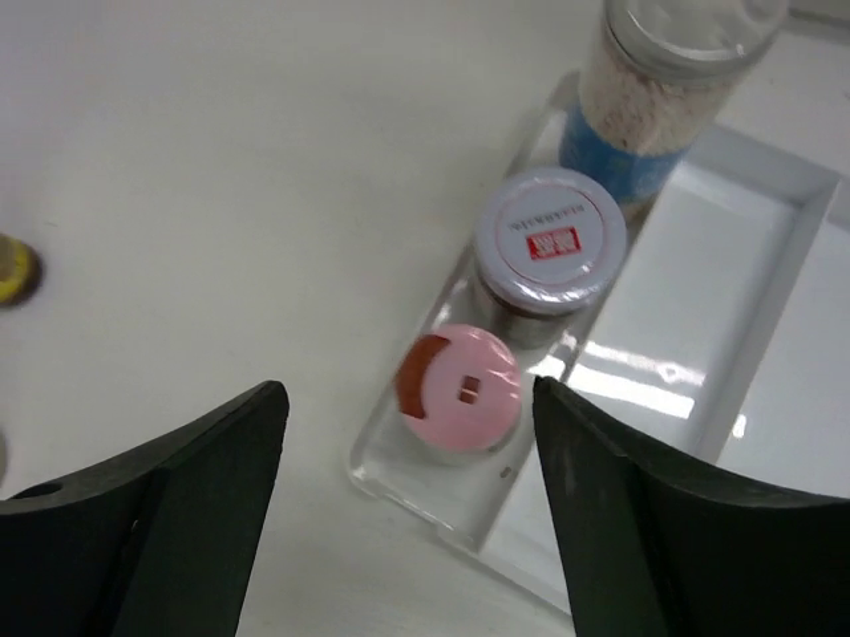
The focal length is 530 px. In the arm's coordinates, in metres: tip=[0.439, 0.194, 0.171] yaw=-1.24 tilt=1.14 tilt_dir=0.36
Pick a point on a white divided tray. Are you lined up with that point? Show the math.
White divided tray: at (715, 345)
Going straight down, the gripper lands at: (422, 406)
Gap right in the image ≈ 0.156 m
Gap up in the image ≈ 0.041 m
Image right, in the arm's axes = (cos(yaw), sin(yaw)) = (cos(-1.24), sin(-1.24)) = (0.325, -0.946)
Image up, in the arm's axes = (-sin(yaw), cos(yaw)) = (0.946, 0.325)
Move = gap right × image right + gap up × image up = 0.156 × (0.325, -0.946) + 0.041 × (0.946, 0.325) = (0.089, -0.134) m
New position = tip + move = (0.439, 0.194) + (0.089, -0.134) = (0.528, 0.060) m
Distance to move = √(0.089² + (-0.134)²) = 0.161 m
Lined up (within 0.02 m)? 0.161 ≥ 0.02, so no
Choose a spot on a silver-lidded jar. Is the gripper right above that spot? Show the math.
Silver-lidded jar: at (550, 231)
Going straight down, the gripper lands at: (422, 406)
Gap right in the image ≈ 0.052 m
Gap up in the image ≈ 0.070 m
Image right, in the arm's axes = (cos(yaw), sin(yaw)) = (cos(-1.24), sin(-1.24)) = (0.325, -0.946)
Image up, in the arm's axes = (-sin(yaw), cos(yaw)) = (0.946, 0.325)
Move = gap right × image right + gap up × image up = 0.052 × (0.325, -0.946) + 0.070 × (0.946, 0.325) = (0.083, -0.026) m
New position = tip + move = (0.439, 0.194) + (0.083, -0.026) = (0.522, 0.168) m
Distance to move = √(0.083² + (-0.026)²) = 0.087 m
Lined up (within 0.02 m)? 0.087 ≥ 0.02, so no
